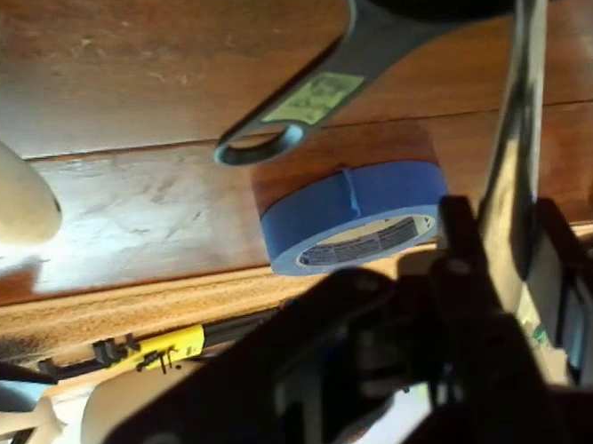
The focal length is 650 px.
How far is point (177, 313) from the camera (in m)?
0.464
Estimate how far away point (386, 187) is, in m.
0.327
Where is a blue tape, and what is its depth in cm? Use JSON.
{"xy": [384, 194], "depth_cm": 32.5}
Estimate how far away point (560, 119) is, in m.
0.353
